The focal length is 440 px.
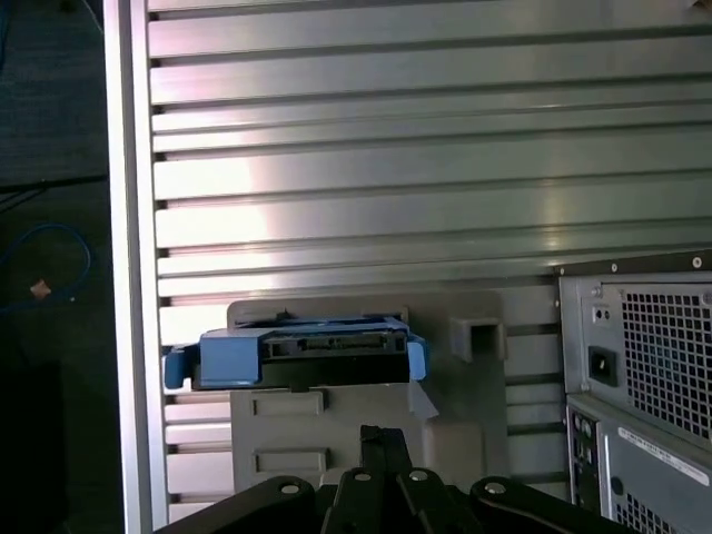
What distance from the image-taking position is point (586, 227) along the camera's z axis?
0.356 meters

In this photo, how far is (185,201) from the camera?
1.188 ft

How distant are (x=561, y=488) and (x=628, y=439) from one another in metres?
0.112

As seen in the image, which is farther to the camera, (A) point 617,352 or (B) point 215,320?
(B) point 215,320

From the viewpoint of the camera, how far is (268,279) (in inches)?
14.03

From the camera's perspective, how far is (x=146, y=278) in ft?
1.171

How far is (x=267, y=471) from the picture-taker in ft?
1.100

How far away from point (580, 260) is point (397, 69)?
21.6 centimetres

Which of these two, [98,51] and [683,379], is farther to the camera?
[98,51]

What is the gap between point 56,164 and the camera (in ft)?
3.909

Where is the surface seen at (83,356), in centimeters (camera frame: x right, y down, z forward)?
(-72.2, 22.4, 115.5)

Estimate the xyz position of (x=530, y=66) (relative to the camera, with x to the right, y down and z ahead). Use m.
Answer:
(0.143, -0.169, 0.359)

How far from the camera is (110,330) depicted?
115.6cm

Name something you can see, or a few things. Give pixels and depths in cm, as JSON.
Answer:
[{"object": "disk", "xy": [322, 345], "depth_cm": 20.2}]

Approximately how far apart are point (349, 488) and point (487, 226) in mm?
288

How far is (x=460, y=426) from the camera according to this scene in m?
0.210

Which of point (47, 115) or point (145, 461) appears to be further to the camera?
point (47, 115)

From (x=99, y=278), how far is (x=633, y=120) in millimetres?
1225
